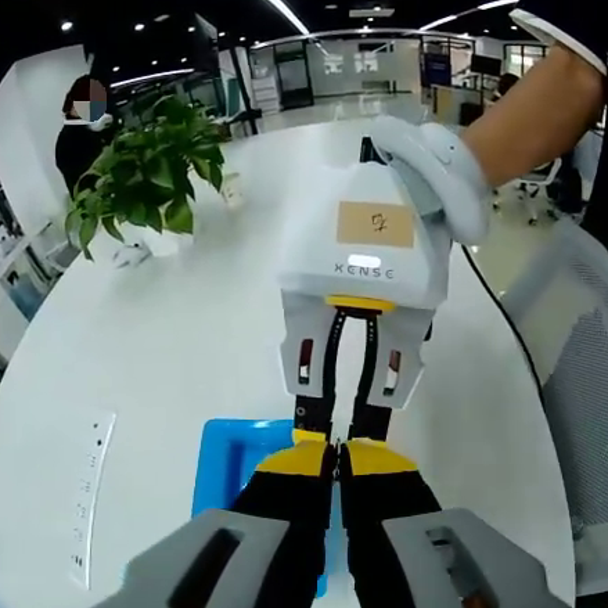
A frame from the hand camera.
the tan sticker @ <385, 225> distance to camera = 9 centimetres
direct distance the blue container @ <234, 446>–the tan sticker @ <385, 225> = 29 centimetres
